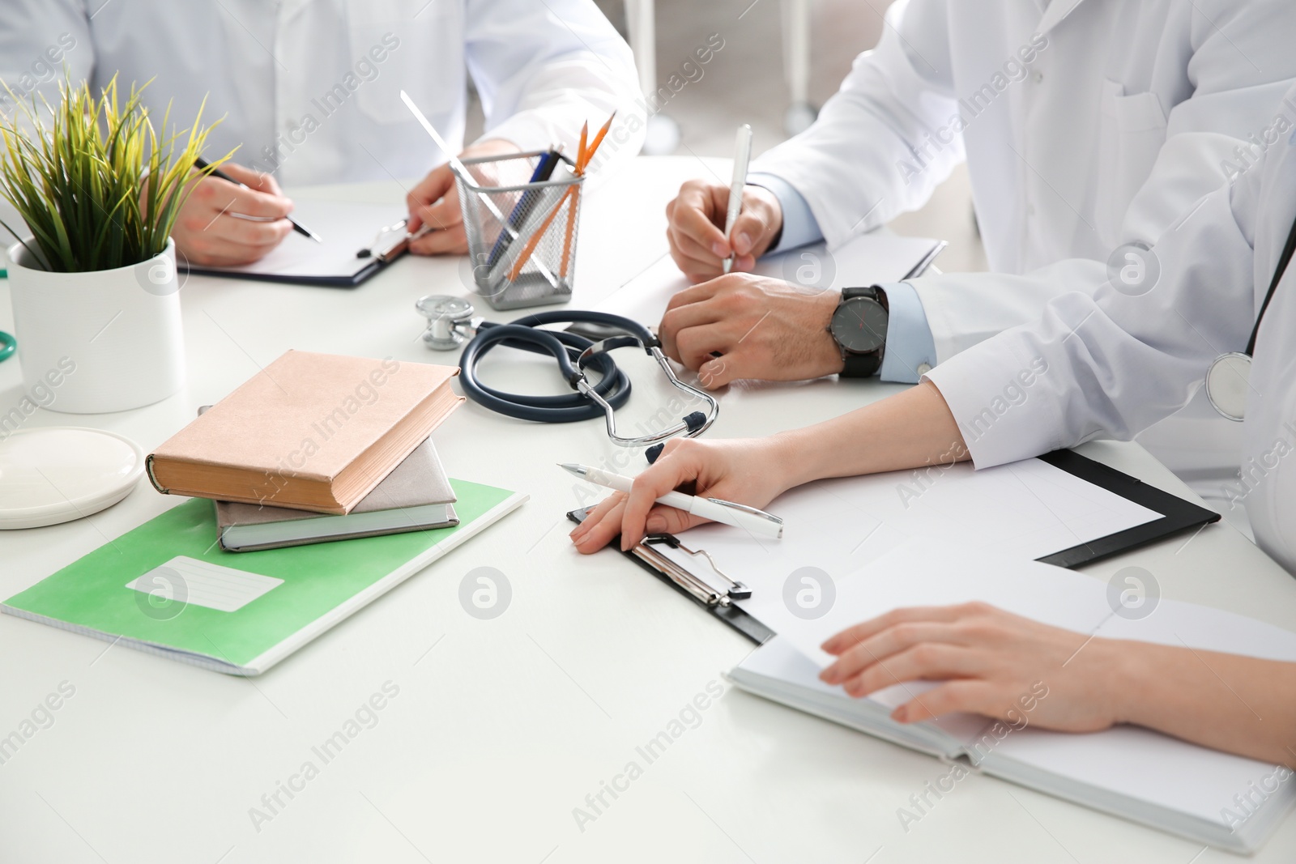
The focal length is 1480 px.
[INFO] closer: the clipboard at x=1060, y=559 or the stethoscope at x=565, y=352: the clipboard
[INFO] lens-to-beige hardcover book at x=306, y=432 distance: 73.5 cm
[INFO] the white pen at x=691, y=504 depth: 71.9 cm
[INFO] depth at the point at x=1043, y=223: 112.2 cm
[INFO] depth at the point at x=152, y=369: 83.4 cm
